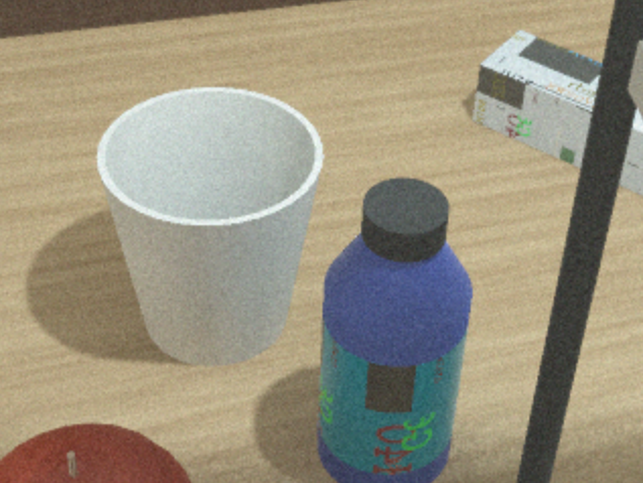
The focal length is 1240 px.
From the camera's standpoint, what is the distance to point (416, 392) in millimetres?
453

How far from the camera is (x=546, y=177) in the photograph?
0.644 meters

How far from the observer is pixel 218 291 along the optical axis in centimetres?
50.2

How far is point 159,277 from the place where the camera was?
503mm

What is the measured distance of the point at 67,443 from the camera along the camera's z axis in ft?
1.385

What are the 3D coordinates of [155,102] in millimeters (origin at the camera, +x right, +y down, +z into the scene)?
(-69, -58, 527)

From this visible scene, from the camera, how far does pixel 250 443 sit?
0.513m

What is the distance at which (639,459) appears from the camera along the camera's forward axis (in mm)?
509

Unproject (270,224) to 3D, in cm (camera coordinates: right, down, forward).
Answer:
(-1.9, -0.7, 48.2)

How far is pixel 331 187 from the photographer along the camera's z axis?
0.633m

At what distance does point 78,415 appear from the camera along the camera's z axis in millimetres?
522

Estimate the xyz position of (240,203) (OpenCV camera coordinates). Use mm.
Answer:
(-36, -17, 564)
